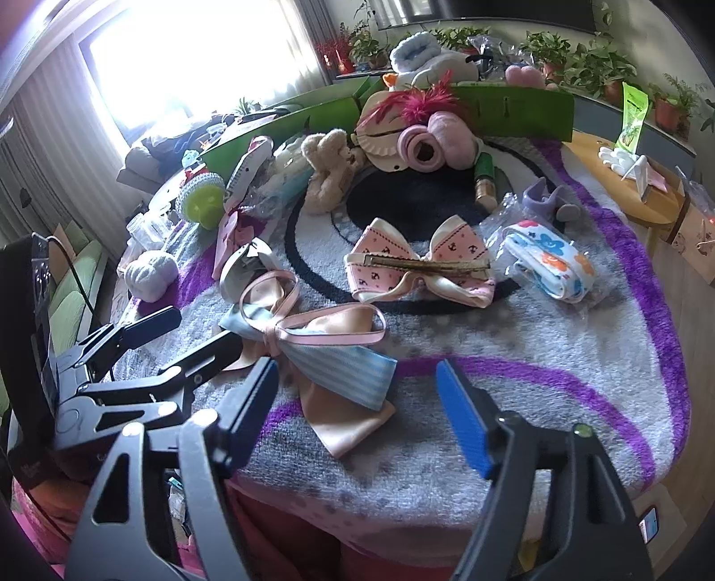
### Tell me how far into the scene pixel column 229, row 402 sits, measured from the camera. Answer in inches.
3.1in

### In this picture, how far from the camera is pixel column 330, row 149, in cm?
23.7cm

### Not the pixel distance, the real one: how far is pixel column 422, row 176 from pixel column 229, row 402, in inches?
9.8in

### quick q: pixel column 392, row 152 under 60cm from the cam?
yes

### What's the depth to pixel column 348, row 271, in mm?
156mm

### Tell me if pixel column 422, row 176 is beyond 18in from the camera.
no

